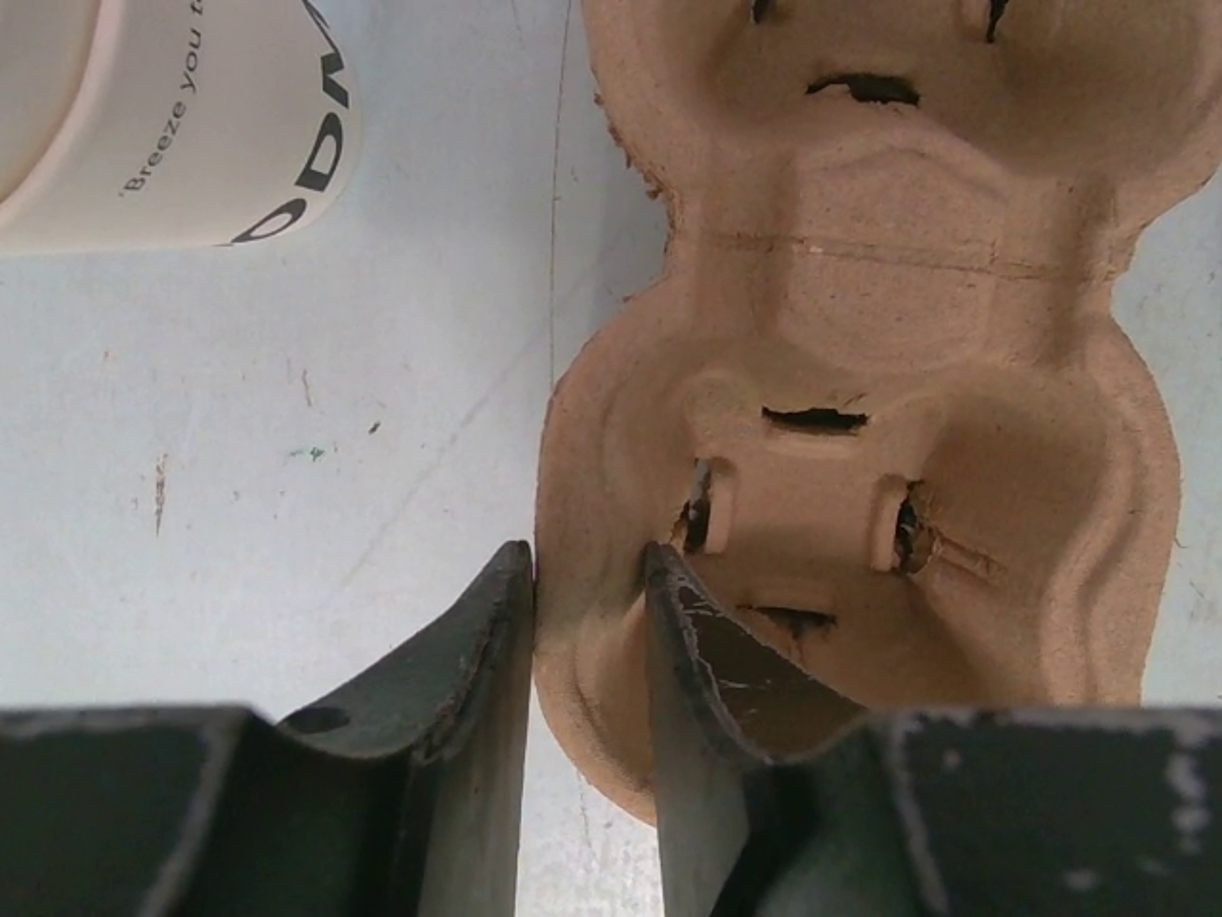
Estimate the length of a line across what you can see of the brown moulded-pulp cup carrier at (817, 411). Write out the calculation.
Physical size ≈ 9.9 cm
Endpoints: (547, 411), (1165, 411)
Size in the image = 1165 − 547 = 618 px
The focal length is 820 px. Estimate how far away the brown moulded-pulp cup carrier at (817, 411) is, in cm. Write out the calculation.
Depth = focal length × physical size / size in the image = 820 × 9.9 / 618 = 13.1 cm
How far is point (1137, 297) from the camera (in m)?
0.194
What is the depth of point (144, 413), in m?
0.227
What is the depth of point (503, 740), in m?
0.089
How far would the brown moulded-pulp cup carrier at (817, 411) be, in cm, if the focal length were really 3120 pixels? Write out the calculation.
Depth = focal length × physical size / size in the image = 3120 × 9.9 / 618 = 50.0 cm
